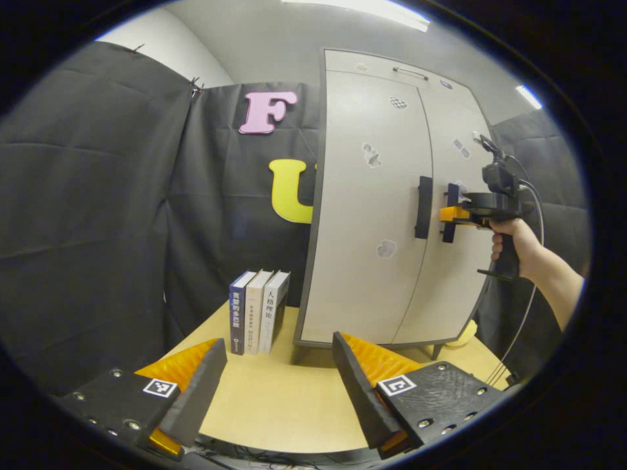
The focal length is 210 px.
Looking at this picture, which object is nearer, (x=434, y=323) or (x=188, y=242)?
(x=434, y=323)

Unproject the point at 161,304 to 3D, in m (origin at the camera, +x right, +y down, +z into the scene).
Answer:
(-0.752, 0.407, 0.795)

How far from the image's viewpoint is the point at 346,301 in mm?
500

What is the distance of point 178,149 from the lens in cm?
82.1

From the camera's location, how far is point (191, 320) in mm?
946

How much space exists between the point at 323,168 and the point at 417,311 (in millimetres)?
494

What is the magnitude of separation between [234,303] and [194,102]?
3.887 feet

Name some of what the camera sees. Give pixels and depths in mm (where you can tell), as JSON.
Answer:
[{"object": "wooden table", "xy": [278, 398]}, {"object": "pale shoe cabinet", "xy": [376, 195], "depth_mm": 456}]

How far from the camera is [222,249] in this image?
0.933 meters

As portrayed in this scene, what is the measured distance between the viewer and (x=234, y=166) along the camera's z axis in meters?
0.896

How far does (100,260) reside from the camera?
460mm

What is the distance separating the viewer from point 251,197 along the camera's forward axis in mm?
919

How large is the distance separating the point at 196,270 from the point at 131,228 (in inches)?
16.21

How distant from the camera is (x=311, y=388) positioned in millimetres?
445

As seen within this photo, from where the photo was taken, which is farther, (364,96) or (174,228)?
(174,228)

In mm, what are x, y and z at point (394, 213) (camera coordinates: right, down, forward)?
(190, -57, 461)

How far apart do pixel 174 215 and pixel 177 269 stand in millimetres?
324
